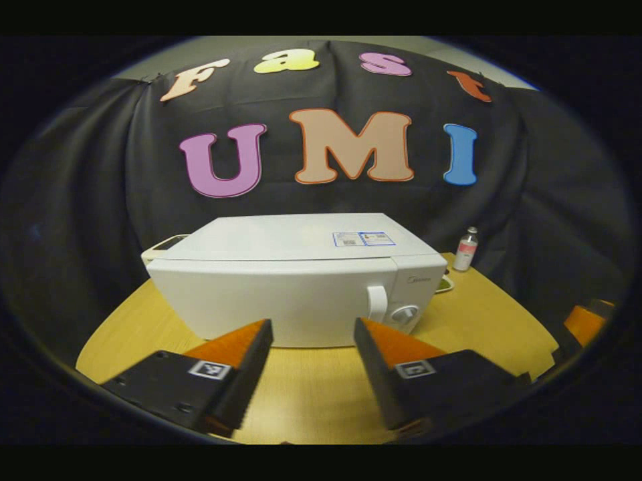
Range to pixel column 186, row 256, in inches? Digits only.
10.1
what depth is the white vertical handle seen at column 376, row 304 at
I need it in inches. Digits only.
9.3
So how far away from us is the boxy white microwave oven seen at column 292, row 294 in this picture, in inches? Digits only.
9.9
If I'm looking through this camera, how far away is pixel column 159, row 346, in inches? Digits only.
12.0
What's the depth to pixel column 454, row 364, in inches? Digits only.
2.5
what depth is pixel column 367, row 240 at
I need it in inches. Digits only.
12.2
